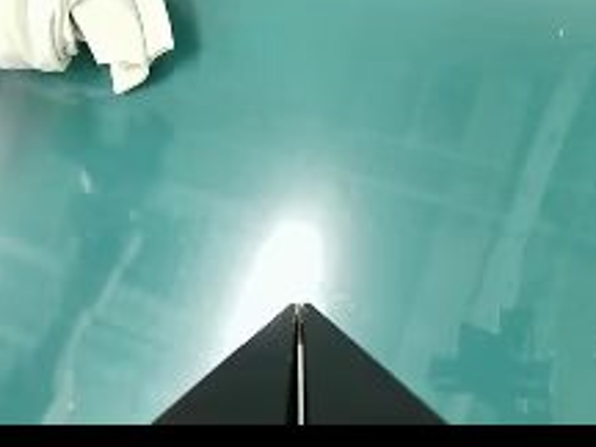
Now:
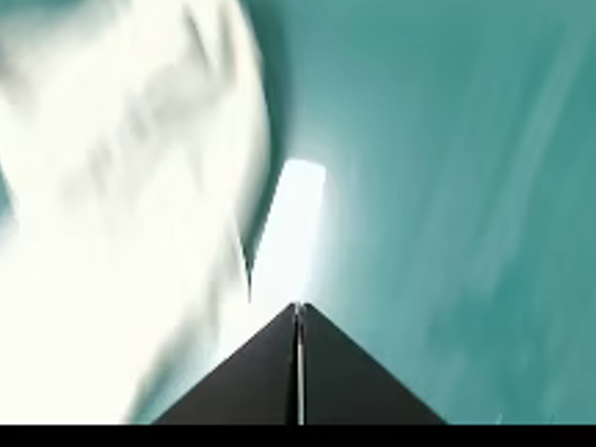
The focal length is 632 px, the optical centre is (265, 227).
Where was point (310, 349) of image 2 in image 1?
on the gripper
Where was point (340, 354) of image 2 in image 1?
on the gripper
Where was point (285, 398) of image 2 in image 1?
on the gripper
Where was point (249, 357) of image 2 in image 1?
on the gripper
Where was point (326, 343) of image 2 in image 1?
on the gripper
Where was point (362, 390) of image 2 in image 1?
on the gripper
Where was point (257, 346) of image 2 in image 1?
on the gripper
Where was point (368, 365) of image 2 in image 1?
on the gripper
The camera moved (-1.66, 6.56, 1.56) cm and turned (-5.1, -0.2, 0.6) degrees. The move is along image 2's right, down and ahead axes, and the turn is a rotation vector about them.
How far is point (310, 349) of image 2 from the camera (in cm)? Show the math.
In image 1: it moves with the camera, so can't triangulate
Estimated depth ≈ 13.8 cm
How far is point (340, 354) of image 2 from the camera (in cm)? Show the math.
In image 1: it moves with the camera, so can't triangulate
Estimated depth ≈ 13.5 cm
